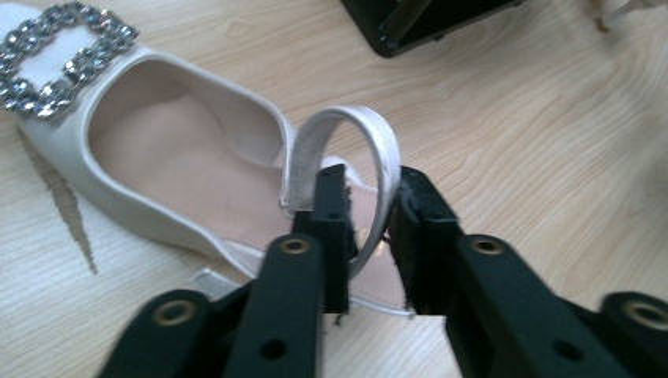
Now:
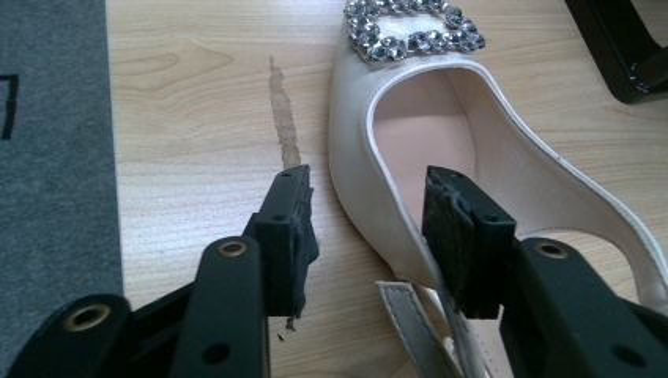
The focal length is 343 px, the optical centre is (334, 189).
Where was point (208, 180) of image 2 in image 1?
out of view
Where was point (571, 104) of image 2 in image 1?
[340, 71]
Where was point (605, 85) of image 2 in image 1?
[368, 45]
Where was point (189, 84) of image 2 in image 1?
out of view
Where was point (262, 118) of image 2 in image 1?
[19, 170]
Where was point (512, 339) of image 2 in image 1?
on the gripper
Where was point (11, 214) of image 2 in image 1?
out of view
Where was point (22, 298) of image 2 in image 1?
out of view
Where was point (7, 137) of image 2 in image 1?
out of view
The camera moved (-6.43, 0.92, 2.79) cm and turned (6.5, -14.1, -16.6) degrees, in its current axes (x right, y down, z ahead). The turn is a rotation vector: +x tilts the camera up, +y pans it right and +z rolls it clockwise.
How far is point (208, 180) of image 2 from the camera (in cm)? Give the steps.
Same point in image 1: out of view, so can't triangulate
Depth by eye: about 15.0 cm
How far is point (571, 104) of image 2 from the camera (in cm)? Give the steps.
Same point in image 1: (340, 71)
Lens distortion: small
Corrected for the turn = (340, 71) rotated by (-6.5, 14.1, 16.6) degrees = (453, 127)
Shift in x = 453 - 571 = -118 px
Pixels from centre = 453 - 334 = 119 px
Depth = (focal length * move right - pixels from centre * move ahead) / shift = (343 * (-6.43) - 119 * 2.79) / (-118) = (-2205.49 - 332.01) / (-118) = -2537.5 / (-118) = 21.5 cm
